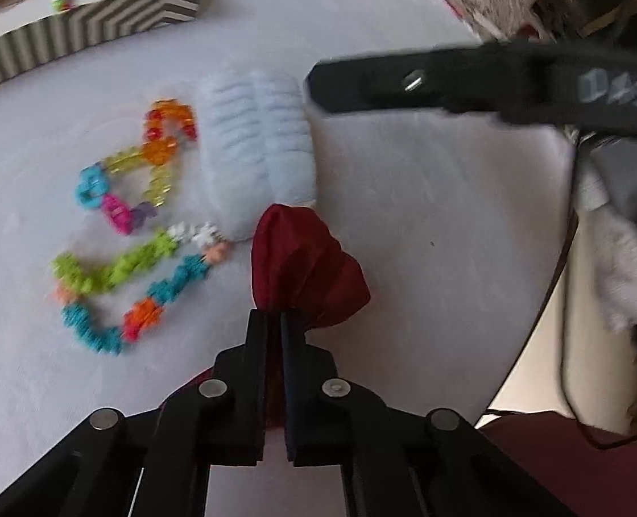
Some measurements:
[request] What's the z-distance of point x=144, y=60 from the camera?
A. 31 cm
B. 16 cm
[reply] B
[request] Of point x=267, y=178 and point x=349, y=250, which is a longer way from the camera?
A. point x=267, y=178
B. point x=349, y=250
[reply] B
[request] ok so point x=410, y=371 and point x=487, y=147, which one is further away from the camera in this shot
A. point x=487, y=147
B. point x=410, y=371
[reply] A
[request] How far does the camera sit from point x=340, y=191?
A. 39 cm
B. 20 cm
[reply] B
[request] What depth would a depth sensor at the camera report for point x=239, y=62?
A. 19 cm
B. 57 cm
C. 33 cm
[reply] A
